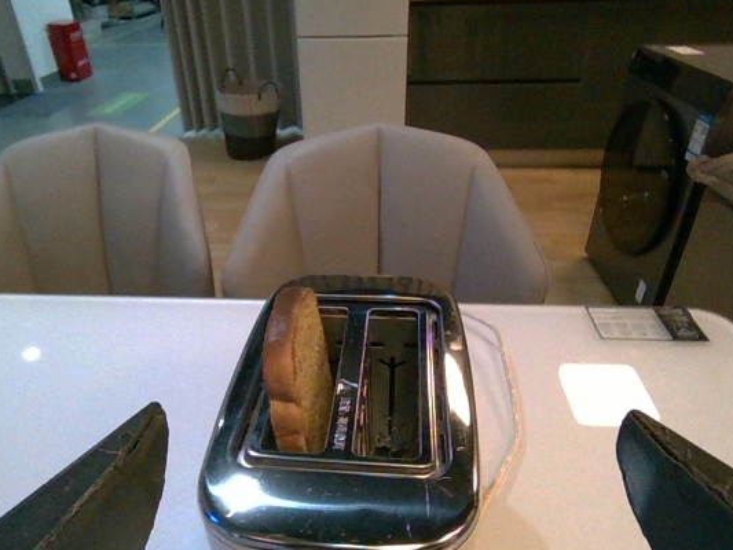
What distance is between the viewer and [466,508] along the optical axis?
0.271 m

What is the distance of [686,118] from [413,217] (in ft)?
4.027

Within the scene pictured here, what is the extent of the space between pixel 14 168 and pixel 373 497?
94.7cm

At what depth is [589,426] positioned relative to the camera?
57.3 cm

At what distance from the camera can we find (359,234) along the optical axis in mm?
942

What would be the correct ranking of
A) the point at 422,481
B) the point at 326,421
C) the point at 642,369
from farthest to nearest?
the point at 642,369, the point at 326,421, the point at 422,481

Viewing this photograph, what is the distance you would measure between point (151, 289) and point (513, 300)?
622 mm

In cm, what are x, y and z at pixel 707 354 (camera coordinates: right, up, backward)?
(42.3, -9.9, -68.6)

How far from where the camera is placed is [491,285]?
87.4 cm

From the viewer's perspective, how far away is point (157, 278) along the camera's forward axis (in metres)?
0.955

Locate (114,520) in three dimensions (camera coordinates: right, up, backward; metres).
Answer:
(-0.037, -0.036, -0.077)

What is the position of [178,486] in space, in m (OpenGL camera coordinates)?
(-0.178, -0.199, -0.500)

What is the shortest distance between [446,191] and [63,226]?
674 mm

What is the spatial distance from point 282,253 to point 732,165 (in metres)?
1.255

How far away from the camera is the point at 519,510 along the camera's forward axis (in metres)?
0.481

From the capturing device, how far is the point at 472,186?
896mm

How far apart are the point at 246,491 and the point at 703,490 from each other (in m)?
0.240

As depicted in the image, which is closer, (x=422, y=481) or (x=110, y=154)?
(x=422, y=481)

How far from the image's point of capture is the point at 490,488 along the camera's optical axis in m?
0.493

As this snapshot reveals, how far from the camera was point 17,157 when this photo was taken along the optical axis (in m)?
0.927

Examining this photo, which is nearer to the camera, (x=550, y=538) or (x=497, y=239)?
(x=550, y=538)

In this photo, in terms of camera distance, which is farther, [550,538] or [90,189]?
[90,189]

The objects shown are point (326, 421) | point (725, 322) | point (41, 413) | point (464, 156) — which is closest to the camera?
point (326, 421)
